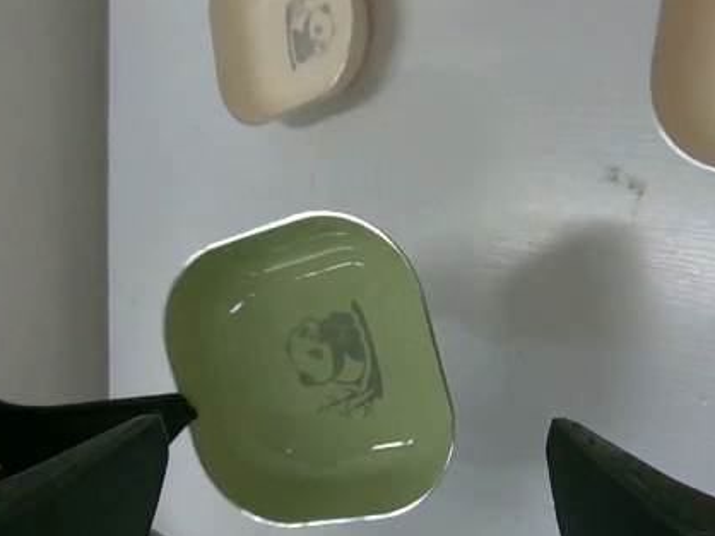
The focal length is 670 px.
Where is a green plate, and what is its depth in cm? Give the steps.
Pixel: (301, 350)
Endpoints: (270, 224), (344, 518)
Apparent size = √((344 − 270)² + (518 − 224)²) = 303 px
Real size ≈ 14.4 cm
Distance = focal length × real size / apparent size = 670 × 14.4 / 303 = 31.8 cm
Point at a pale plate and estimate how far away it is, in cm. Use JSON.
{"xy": [286, 0], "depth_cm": 50.5}
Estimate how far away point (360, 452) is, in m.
0.342
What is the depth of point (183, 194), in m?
0.618
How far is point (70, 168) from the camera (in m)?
0.727
